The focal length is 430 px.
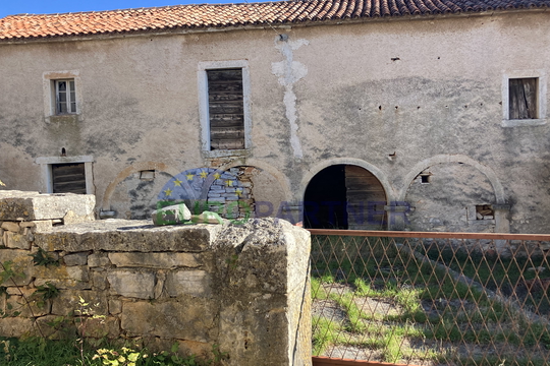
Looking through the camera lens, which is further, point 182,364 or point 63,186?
point 63,186

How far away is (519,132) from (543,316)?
194 inches

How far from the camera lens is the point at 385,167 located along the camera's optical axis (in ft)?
30.2

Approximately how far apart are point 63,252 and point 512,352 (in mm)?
4245

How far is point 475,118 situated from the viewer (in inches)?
354

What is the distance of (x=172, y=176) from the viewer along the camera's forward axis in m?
9.62

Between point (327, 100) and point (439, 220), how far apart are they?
354 cm

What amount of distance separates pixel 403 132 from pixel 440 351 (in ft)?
20.1

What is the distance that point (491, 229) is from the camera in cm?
894

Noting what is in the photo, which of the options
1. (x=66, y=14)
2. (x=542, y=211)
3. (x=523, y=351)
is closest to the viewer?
(x=523, y=351)

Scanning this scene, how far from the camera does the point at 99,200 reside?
9.82m

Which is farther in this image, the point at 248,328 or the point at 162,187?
the point at 162,187

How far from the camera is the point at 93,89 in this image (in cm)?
986

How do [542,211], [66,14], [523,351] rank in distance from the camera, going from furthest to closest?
[66,14]
[542,211]
[523,351]

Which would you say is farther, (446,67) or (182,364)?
(446,67)

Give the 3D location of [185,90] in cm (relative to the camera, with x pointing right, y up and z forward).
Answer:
(-198, 205, 964)

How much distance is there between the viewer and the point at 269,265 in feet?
8.76

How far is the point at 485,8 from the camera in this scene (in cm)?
874

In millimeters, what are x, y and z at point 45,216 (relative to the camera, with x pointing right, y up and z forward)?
(-1663, -241, 3123)

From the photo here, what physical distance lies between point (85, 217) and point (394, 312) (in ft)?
12.4

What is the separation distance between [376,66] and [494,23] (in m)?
2.56

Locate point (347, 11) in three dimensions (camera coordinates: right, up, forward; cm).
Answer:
(161, 377, 948)

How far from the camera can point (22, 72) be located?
32.8ft
